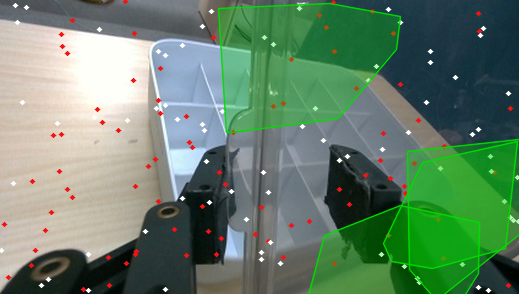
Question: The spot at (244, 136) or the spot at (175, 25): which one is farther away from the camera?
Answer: the spot at (175, 25)

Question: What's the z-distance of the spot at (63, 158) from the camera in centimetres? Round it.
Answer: 24cm

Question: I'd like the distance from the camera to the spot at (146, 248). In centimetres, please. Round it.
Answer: 6cm

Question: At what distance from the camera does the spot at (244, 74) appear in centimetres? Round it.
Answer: 34cm

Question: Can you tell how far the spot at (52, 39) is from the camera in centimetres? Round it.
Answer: 33cm

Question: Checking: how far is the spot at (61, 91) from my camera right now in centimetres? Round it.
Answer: 28cm

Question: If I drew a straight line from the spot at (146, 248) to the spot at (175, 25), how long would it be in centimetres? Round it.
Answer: 196cm

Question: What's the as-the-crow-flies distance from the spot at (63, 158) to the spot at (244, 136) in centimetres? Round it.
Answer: 21cm

